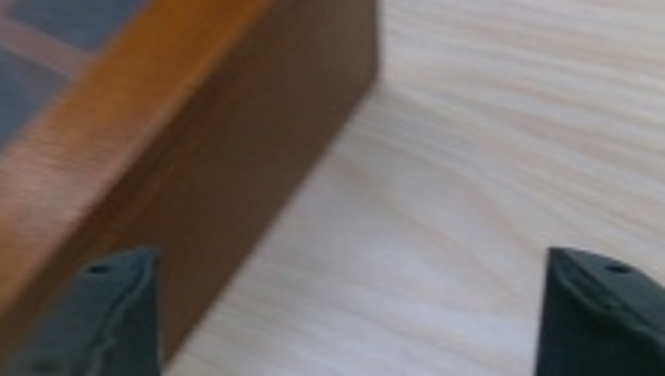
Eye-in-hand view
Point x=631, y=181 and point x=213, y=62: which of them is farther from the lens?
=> Point x=631, y=181
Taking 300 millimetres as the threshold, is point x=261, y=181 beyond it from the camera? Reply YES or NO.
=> NO
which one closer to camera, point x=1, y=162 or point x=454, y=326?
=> Point x=1, y=162
